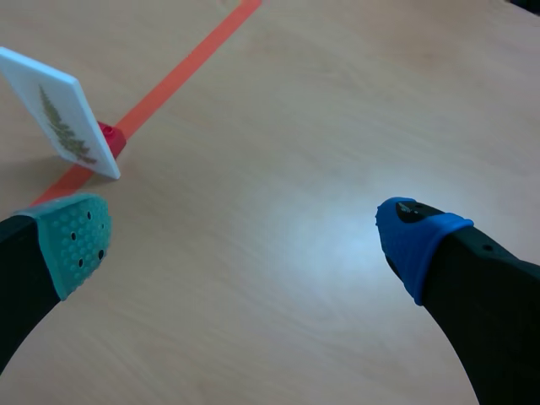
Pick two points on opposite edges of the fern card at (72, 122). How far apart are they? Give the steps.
Real size ≈ 11.4 cm
Edge pixels: (25, 56), (110, 176)
Apparent size = √((110 − 25)² + (176 − 56)²) = 147 px
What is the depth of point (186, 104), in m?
0.335
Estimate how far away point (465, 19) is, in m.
0.454
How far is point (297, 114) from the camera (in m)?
0.350
